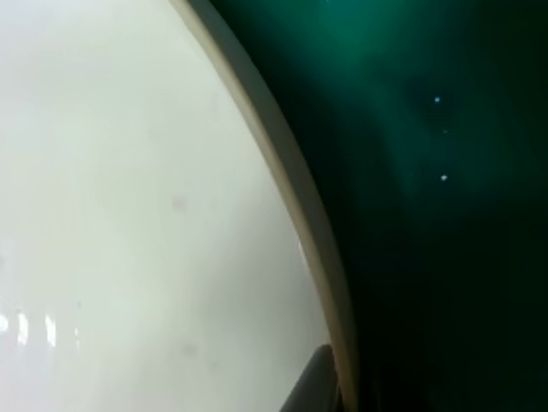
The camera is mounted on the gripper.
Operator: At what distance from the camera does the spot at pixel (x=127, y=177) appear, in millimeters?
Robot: 108 mm
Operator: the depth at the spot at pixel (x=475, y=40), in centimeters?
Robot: 7.9 cm
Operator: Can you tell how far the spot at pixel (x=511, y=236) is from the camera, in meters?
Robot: 0.084 m
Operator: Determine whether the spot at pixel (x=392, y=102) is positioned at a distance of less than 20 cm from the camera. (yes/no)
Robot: yes
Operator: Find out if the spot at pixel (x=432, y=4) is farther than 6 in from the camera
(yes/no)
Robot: no
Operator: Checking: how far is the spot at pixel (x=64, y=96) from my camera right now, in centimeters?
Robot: 11.0 cm
